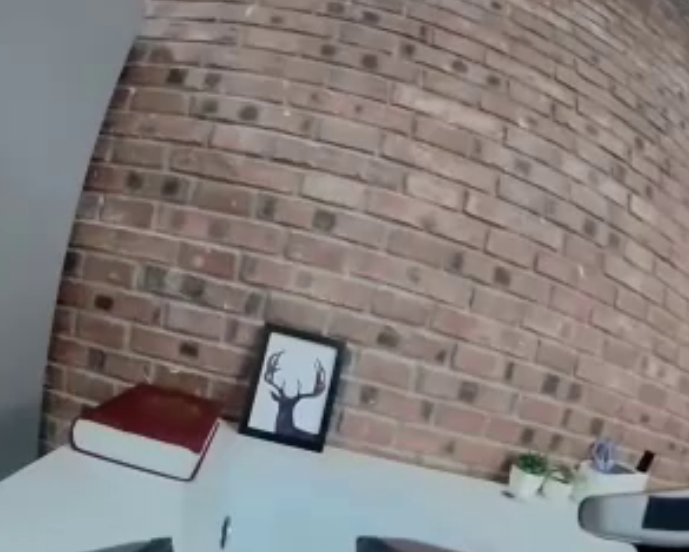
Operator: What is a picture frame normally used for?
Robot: Displaying pictures or photos
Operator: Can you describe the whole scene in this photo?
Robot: A white surface stands against a brick wall, with a thick red book and a black-framed deer picture on it. Small green plants in white pots and a white holder with a few items sit to the right. Parts of a gripper show along the bottom edge.
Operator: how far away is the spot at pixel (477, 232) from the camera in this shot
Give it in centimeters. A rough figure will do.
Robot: 73 cm
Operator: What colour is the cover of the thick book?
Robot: The book's cover is dark red.
